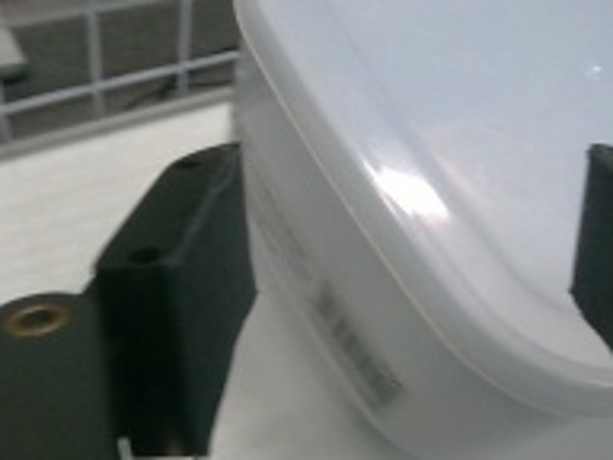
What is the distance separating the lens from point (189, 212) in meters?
0.094

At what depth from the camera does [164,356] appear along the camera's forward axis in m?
0.088

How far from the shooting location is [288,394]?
0.357 m

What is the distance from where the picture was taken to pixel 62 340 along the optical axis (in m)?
0.075

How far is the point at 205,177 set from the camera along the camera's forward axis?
103 millimetres

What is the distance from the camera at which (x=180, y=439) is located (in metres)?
0.093

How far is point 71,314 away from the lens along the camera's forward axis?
0.079m

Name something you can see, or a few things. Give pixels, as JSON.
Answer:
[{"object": "white lidded plastic container", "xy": [522, 107]}]

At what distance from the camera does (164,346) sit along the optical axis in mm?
87
